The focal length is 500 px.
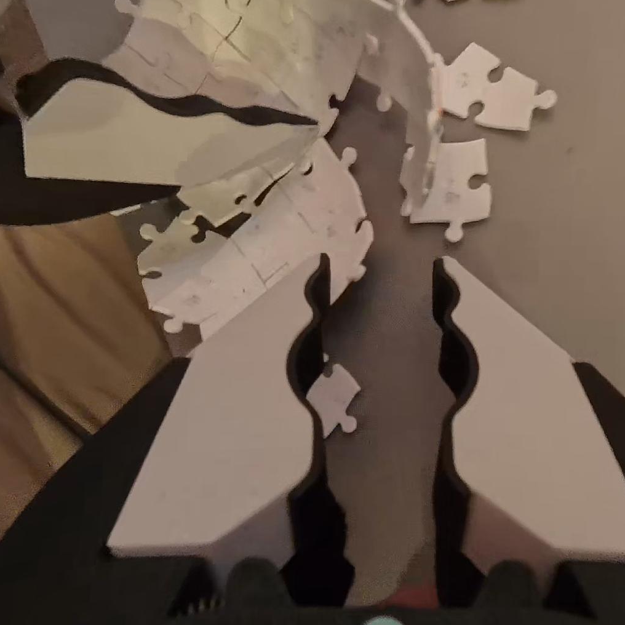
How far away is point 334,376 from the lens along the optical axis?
0.178 meters

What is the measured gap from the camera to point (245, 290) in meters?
0.186

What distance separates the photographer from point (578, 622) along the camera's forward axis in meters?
0.049

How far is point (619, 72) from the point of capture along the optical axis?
0.140m

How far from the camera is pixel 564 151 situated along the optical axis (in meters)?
0.147

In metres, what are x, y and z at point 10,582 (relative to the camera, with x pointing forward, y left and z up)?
(0.065, 0.035, -0.032)

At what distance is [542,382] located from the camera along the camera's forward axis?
0.276ft

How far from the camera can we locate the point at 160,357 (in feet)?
0.970

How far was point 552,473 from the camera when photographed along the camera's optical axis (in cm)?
6.8

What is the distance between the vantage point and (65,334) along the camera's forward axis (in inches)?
11.68
